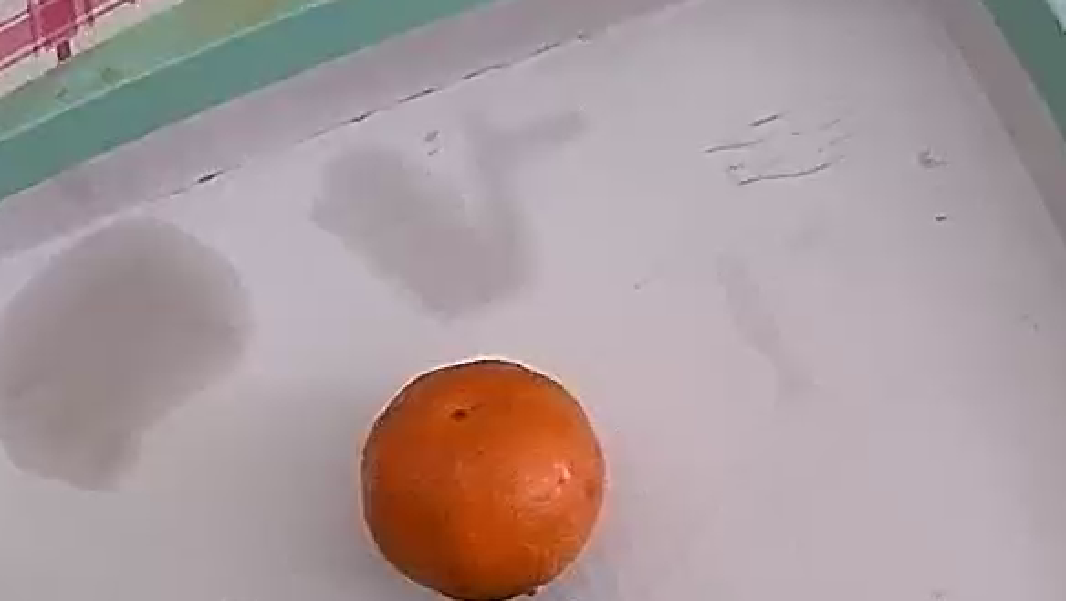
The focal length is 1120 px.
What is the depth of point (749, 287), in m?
0.19
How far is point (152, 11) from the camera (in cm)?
22.2
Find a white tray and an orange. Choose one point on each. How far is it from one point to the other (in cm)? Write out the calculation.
White tray: pixel (745, 178), depth ≈ 19.5 cm
Orange: pixel (480, 457), depth ≈ 15.3 cm
Offset in the image plane ≈ 6.2 cm
Depth offset = 19.5 - 15.3 = 4.2 cm
Total distance = √(offset in the image plane² + depth offset²) = √(6.2² + 4.2²) = 7.5 cm
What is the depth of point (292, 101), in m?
0.20
